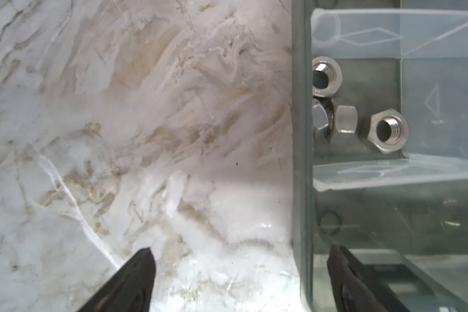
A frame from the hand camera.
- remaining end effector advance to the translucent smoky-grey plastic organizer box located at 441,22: 5.8 centimeters
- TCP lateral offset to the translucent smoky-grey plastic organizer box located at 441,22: right by 9.7 centimeters
